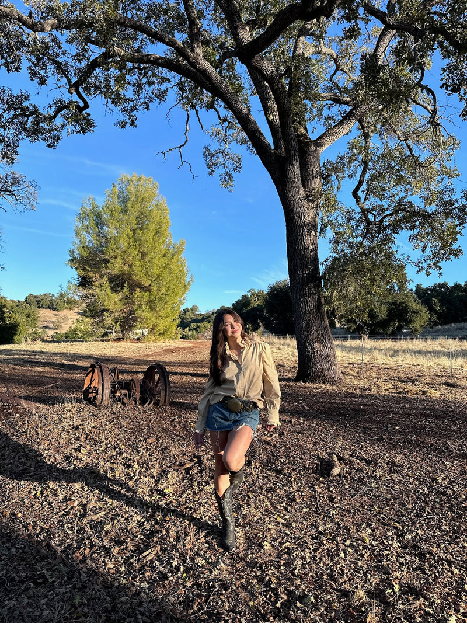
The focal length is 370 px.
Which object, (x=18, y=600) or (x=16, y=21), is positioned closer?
(x=18, y=600)

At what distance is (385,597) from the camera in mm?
2139

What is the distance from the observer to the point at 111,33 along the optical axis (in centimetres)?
752

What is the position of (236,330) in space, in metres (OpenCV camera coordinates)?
(0.02, 0.15, 2.79)

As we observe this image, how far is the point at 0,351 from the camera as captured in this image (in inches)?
620

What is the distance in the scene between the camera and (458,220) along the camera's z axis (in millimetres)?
8352

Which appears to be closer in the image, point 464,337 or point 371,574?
point 371,574

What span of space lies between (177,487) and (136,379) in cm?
305

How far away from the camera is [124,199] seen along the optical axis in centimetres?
2319

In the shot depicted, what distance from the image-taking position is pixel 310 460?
394cm

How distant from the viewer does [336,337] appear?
39844mm

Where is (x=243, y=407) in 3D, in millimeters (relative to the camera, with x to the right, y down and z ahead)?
(69, 686, 2619)

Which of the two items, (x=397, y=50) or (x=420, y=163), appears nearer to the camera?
(x=397, y=50)

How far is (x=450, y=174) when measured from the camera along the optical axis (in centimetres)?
1078

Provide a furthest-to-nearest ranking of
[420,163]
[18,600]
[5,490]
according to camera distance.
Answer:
[420,163] > [5,490] > [18,600]

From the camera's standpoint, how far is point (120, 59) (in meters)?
8.12

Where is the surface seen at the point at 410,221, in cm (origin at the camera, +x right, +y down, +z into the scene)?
(409, -208, 849)

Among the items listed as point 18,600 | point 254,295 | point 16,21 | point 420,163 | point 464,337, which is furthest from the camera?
point 254,295

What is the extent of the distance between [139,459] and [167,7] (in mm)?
10941

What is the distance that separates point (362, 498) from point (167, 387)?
351 cm

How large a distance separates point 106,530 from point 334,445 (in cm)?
268

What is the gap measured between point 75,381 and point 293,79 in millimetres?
9152

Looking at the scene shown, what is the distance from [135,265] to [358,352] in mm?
13847
